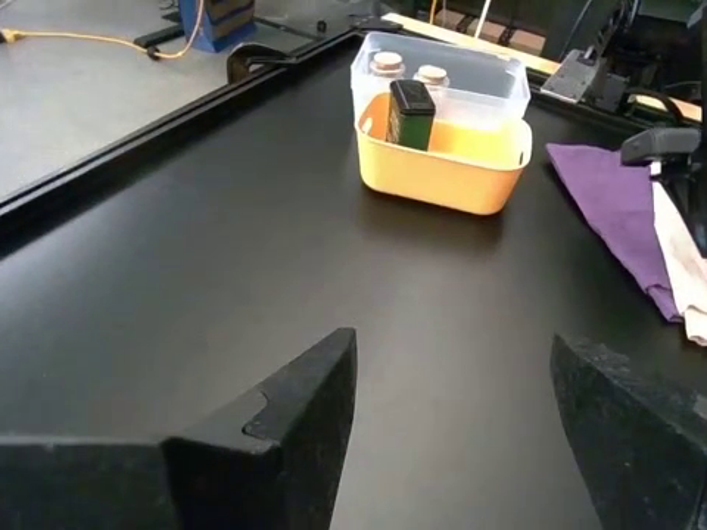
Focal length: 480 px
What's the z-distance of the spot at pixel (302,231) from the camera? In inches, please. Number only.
16.0
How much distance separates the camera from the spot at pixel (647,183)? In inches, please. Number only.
18.9
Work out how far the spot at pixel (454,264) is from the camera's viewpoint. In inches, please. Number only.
15.3
